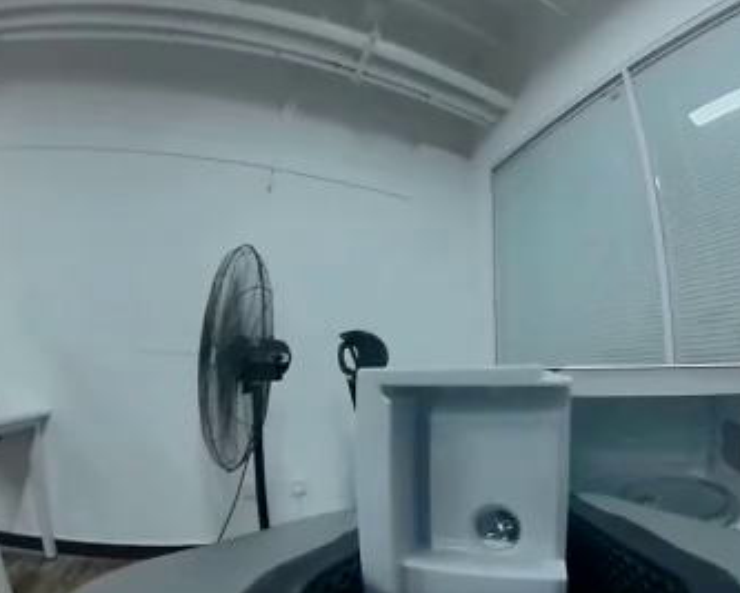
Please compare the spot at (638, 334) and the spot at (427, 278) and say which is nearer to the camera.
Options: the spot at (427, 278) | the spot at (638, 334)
the spot at (638, 334)
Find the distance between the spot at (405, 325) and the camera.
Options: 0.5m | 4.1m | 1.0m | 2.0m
2.0m
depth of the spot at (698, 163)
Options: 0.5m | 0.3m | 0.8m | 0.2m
0.8m
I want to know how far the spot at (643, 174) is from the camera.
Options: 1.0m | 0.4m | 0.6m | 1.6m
1.0m
